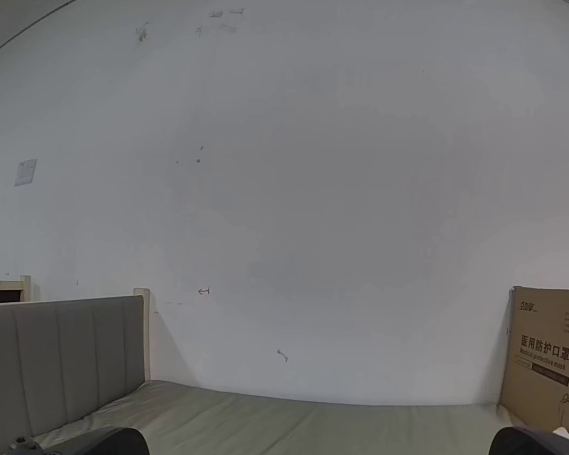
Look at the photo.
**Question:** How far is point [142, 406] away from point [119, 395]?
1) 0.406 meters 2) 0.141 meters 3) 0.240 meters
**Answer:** 2

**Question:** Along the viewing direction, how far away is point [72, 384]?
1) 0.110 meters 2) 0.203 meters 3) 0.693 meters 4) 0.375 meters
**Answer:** 3

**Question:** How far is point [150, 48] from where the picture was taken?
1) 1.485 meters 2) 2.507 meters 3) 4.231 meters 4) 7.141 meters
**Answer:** 1

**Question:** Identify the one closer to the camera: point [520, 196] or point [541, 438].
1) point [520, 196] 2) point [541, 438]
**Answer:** 2

